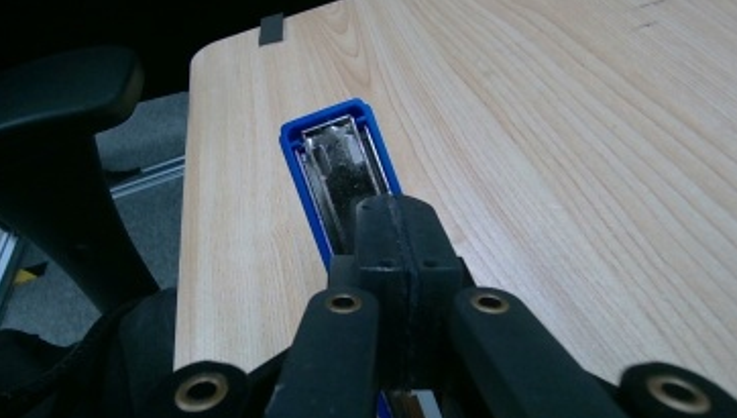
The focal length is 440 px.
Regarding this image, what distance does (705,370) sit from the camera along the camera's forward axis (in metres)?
0.148

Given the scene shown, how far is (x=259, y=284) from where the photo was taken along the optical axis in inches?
8.09

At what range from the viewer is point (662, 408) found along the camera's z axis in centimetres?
5.3

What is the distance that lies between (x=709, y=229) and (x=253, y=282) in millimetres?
194

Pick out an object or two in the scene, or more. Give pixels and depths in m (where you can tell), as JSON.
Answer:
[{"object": "black chair armrest", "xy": [23, 90], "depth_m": 0.278}, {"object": "open stapler", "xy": [330, 147]}]

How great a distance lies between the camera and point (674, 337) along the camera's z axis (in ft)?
0.513

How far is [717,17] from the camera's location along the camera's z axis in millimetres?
263

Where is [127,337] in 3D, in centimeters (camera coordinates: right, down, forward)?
(-17.0, 9.0, 30.5)

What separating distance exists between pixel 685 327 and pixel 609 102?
0.414ft

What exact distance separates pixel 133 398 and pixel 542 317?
24.0 centimetres

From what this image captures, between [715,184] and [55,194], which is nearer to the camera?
[715,184]

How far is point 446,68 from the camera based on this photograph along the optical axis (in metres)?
0.286

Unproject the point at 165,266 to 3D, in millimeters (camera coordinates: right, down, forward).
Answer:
(-504, 141, 1081)

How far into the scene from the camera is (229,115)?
30.2 cm

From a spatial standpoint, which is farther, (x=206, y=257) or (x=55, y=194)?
(x=55, y=194)

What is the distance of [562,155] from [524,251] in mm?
61

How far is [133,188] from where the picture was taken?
4.260ft

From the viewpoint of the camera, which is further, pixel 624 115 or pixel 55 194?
pixel 55 194
